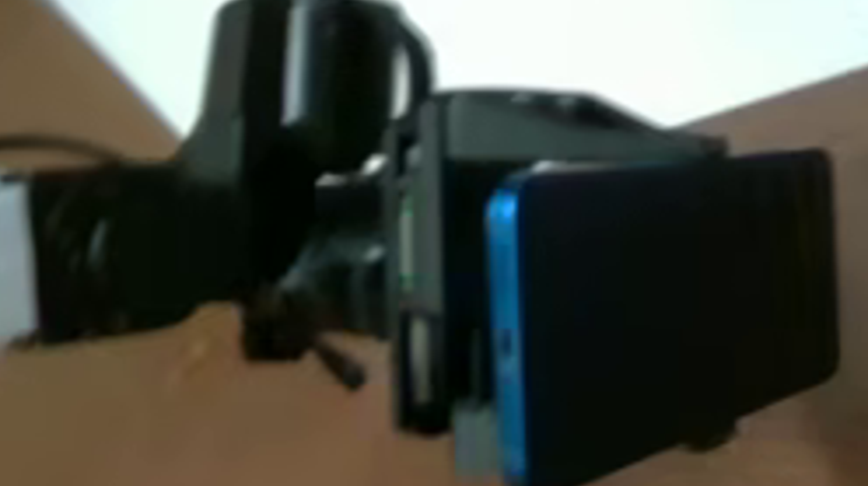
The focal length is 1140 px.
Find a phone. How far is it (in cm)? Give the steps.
Location: (663, 263)
Endpoints: (653, 165), (673, 444)
Span in pixels = sqrt((673 - 653)^2 + (444 - 165)^2) = 280 px
Actual span: about 6.9 cm
Depth = focal length * actual span / span in pixels = 1140 * 6.9 / 280 = 28.1 cm
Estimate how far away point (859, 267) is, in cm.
55.5
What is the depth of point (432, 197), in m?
0.33
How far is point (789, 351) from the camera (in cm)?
30.4
